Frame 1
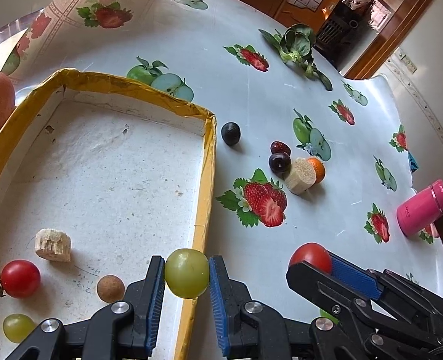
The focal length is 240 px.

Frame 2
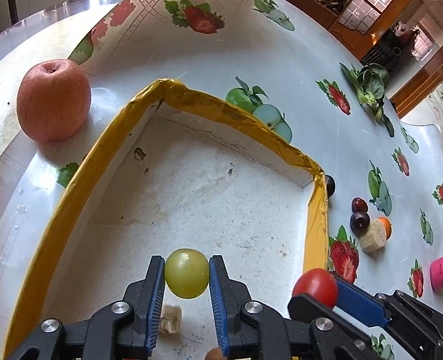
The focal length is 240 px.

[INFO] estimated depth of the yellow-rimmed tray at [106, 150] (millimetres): 142
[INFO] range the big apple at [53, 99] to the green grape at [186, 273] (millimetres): 153
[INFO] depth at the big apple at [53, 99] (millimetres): 135
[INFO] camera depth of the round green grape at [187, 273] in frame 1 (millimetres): 108
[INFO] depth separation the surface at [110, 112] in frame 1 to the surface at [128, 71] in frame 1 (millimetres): 36
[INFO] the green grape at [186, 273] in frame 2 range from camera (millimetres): 108
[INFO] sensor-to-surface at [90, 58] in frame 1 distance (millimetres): 256
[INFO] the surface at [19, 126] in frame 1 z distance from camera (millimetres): 151
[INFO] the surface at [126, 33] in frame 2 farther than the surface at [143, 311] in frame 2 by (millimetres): 153
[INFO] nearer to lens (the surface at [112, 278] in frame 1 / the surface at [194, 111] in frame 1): surface at [112, 278] in frame 1
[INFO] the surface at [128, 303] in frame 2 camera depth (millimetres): 74
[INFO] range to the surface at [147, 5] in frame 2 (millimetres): 227
